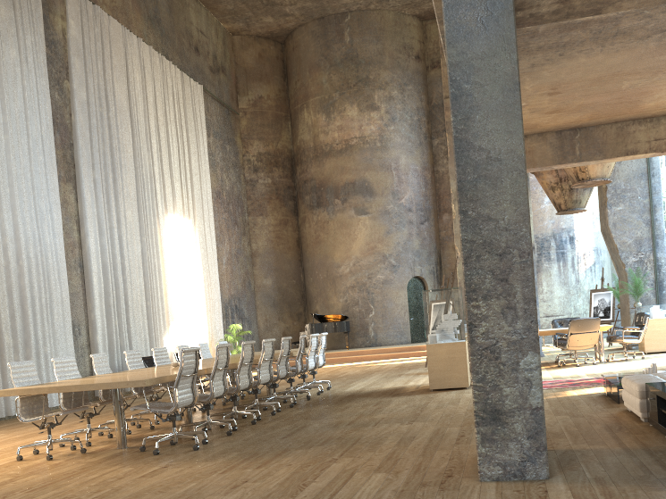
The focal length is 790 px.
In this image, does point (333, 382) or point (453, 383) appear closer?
point (453, 383)

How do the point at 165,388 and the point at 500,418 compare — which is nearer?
the point at 500,418

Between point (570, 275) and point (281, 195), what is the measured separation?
34.0 feet

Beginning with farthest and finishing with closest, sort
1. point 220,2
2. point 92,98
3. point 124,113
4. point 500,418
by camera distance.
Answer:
point 220,2 → point 124,113 → point 92,98 → point 500,418

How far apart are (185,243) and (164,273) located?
1842 millimetres

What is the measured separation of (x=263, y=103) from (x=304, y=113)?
5.34ft

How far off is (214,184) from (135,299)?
296 inches

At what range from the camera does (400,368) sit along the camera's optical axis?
1856cm

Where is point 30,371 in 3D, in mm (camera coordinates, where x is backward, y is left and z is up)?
(-8260, 3243, -1305)

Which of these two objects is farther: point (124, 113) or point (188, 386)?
point (124, 113)

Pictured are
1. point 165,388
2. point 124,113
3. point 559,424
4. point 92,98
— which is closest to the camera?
point 559,424

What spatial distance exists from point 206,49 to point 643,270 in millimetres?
14962

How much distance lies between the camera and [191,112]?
918 inches

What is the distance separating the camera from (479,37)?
17.3 ft

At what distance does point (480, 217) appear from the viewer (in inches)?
204

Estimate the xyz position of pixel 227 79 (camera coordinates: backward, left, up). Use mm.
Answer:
(-27496, 3571, 5654)

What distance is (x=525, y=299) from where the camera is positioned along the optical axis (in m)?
5.08

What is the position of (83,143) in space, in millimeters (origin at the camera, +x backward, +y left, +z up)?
(-16803, 5226, 2198)

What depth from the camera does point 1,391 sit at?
295 inches

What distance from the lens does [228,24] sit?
27.6 m

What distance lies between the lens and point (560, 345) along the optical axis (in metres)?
14.7

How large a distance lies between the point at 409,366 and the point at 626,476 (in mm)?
14198

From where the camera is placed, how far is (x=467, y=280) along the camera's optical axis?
5.17 metres
